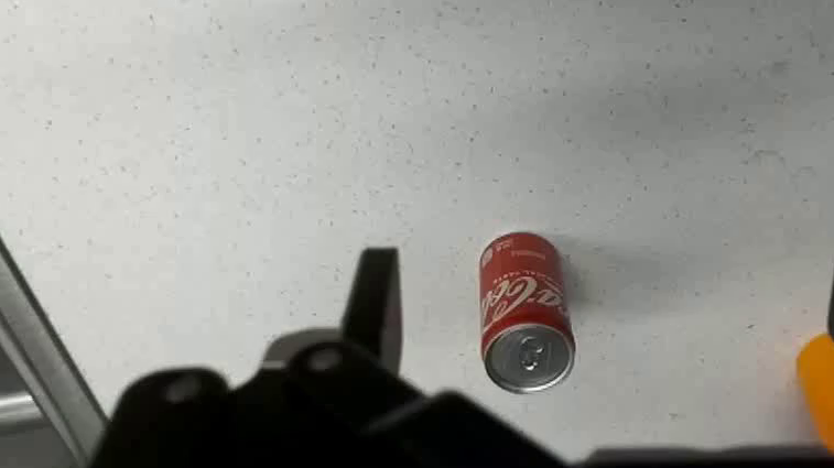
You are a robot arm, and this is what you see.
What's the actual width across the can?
It's about 5.2 cm across.

